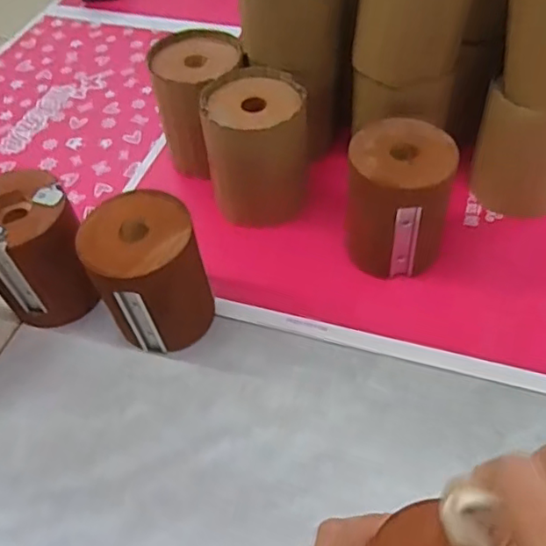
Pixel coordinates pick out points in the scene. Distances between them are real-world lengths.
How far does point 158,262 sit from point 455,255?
25.7 centimetres

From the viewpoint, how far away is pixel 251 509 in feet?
1.250

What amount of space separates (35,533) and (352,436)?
21.3cm

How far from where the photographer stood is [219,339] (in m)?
0.473

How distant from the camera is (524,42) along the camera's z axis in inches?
16.79

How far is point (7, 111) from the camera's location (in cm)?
69.6

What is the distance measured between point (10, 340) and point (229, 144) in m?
0.235

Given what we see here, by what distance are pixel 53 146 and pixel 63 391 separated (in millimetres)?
306

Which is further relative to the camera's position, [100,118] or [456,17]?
[100,118]

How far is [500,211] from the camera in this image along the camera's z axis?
53.8 centimetres

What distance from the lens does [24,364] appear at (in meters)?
0.470

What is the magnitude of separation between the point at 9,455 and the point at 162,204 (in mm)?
203

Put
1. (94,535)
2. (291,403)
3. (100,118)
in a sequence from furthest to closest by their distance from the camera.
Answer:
1. (100,118)
2. (291,403)
3. (94,535)

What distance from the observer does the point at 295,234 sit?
1.717 feet

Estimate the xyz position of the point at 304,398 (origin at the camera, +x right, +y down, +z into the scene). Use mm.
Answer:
(22, 90, 431)

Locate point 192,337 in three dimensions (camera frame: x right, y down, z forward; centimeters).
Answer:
(-6.1, 4.9, 46.1)

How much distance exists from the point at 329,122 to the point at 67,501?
37.1 centimetres

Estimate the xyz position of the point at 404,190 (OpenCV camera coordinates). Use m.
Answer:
(0.092, -0.058, 0.419)

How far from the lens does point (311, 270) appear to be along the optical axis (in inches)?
20.01

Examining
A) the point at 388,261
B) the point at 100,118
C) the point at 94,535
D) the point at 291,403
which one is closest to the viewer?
the point at 94,535

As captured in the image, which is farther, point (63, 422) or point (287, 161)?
point (287, 161)

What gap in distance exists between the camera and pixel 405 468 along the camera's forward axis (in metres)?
0.396

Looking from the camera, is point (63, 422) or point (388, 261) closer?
point (63, 422)
